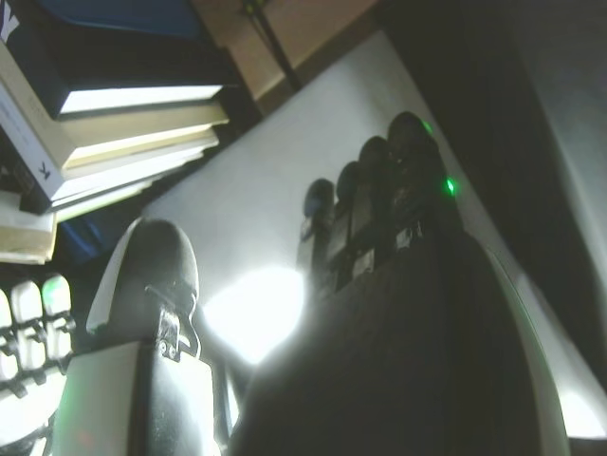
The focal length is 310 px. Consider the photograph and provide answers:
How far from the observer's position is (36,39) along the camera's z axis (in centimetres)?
15.7
